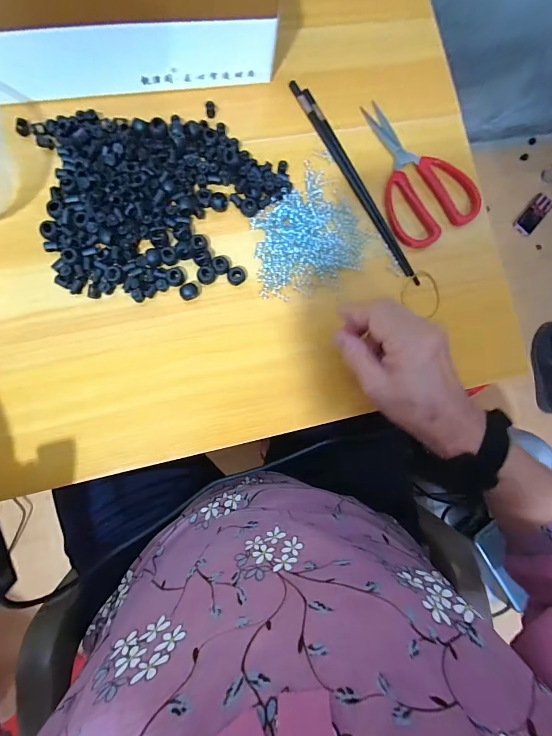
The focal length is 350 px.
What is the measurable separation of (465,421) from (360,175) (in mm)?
274

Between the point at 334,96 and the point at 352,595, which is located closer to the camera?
the point at 352,595

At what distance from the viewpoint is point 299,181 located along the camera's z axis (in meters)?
0.364

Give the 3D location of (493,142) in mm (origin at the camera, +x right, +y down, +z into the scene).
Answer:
(622, -645, 1003)

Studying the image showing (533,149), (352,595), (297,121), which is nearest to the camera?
(352,595)

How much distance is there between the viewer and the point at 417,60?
395mm

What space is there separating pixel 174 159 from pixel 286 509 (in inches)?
13.70

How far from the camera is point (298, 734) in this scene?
0.161 m

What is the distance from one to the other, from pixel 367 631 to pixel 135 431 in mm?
235

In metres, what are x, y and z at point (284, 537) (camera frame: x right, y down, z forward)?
(0.007, 0.140, 0.289)

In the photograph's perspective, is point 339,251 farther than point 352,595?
Yes

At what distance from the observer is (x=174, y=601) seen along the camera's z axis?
25.9 centimetres

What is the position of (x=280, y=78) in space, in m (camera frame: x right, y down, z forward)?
(0.005, -0.304, 0.369)

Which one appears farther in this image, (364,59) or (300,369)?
(364,59)

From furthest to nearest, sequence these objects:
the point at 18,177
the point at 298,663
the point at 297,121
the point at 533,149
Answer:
the point at 533,149 → the point at 297,121 → the point at 18,177 → the point at 298,663

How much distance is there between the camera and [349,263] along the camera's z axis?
1.176 feet

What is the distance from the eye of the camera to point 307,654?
7.53 inches

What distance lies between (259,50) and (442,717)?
513 millimetres

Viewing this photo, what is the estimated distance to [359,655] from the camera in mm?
187

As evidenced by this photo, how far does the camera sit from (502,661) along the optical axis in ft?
0.636

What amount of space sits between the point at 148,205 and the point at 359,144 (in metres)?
0.232

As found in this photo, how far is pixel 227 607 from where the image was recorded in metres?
0.238

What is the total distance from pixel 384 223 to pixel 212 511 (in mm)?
347
